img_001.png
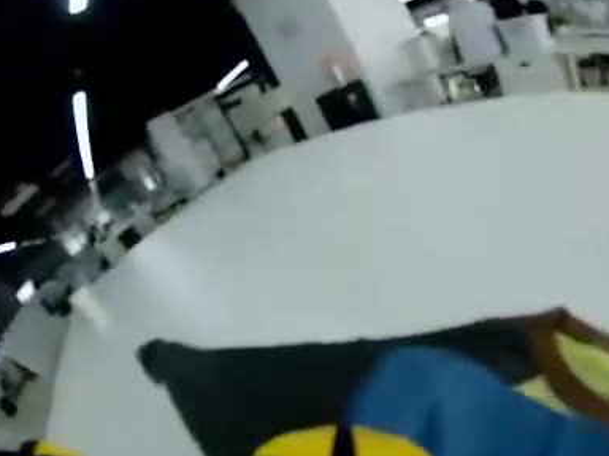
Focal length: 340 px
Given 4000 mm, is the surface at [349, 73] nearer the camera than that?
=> Yes
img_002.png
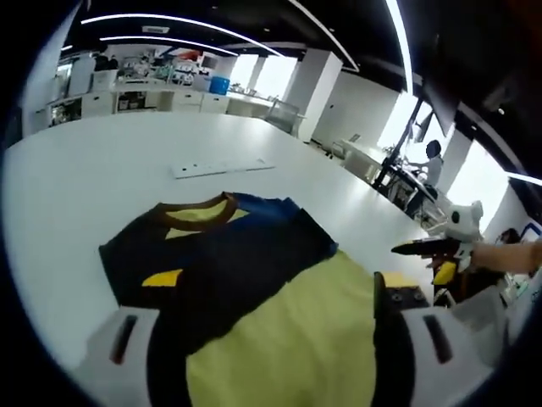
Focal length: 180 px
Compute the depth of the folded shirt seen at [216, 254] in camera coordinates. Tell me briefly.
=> About 204 mm.
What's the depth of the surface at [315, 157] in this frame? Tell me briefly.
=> It's 781 mm away.
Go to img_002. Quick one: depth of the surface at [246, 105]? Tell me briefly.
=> Maybe 2676 mm.
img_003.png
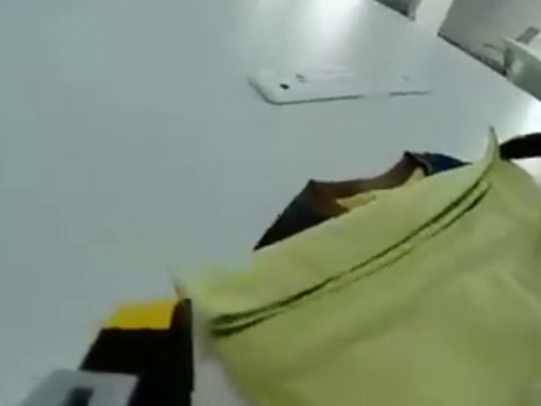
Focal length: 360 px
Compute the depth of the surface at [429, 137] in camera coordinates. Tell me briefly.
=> The depth is 363 mm.
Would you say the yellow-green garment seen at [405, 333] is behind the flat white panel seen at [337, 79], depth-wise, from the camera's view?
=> No
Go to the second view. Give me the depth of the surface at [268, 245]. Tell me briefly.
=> Around 251 mm.
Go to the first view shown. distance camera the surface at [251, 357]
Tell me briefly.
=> Close to 299 mm.
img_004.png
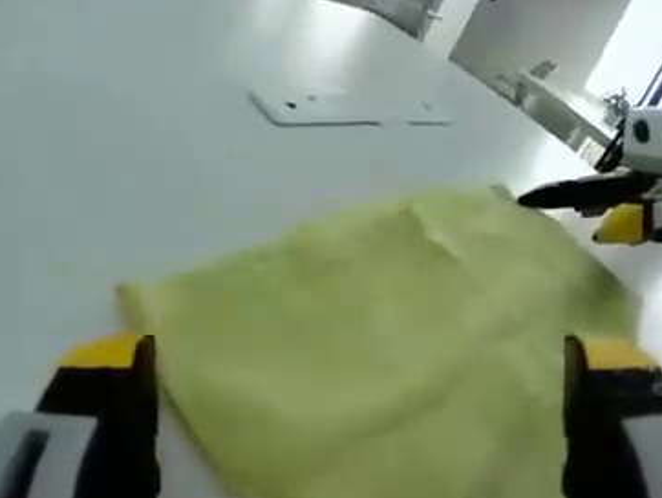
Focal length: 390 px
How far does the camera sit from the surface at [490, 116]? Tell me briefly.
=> It's roughly 606 mm from the lens.
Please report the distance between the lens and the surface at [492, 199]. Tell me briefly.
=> The camera is 340 mm from the surface at [492, 199].
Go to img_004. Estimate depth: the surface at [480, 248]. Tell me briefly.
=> 269 mm, roughly.
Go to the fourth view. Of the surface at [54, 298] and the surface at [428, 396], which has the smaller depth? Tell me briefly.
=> I'd say the surface at [54, 298].
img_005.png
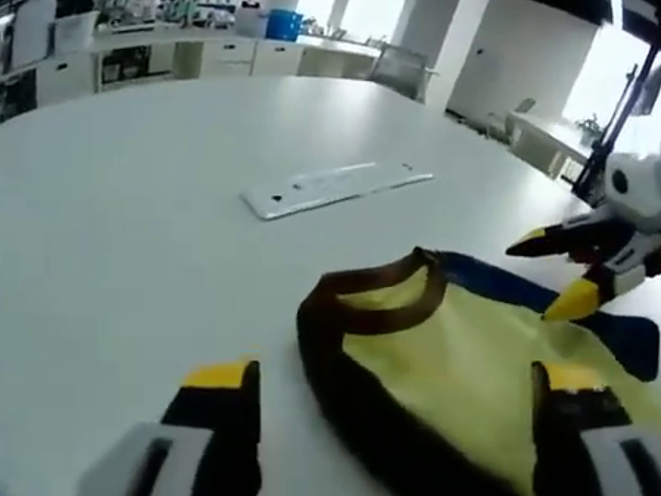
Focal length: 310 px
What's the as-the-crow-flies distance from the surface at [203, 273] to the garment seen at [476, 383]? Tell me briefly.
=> 217 mm
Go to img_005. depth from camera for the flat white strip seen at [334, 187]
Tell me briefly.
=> Roughly 366 mm.
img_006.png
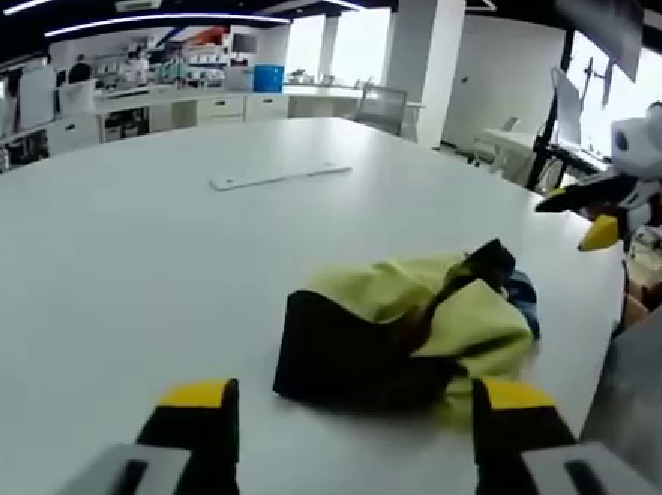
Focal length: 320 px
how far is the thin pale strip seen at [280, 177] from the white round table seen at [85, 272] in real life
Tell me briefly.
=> 380 mm
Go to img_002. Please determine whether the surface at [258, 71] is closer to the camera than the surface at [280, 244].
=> No
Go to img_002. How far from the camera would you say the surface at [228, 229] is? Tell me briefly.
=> I'd say 249 mm.
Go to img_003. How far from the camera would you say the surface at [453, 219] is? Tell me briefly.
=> 250 mm or so.
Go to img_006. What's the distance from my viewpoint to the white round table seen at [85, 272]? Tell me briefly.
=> It's about 288 mm away.
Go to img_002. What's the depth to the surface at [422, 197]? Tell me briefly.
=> Depth: 1723 mm.
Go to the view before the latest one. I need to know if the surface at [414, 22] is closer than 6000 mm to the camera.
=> Yes
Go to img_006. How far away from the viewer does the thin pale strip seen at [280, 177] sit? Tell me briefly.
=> Looks like 574 mm.
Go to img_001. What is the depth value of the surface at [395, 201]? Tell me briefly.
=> I'd estimate 445 mm.
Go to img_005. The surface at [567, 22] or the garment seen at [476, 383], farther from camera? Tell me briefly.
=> My answer is the surface at [567, 22].
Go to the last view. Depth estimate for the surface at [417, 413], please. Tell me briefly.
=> Around 205 mm.
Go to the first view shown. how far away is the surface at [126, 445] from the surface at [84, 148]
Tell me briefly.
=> Straight line: 5290 mm.
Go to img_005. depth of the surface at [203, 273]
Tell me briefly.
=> Estimated at 234 mm.
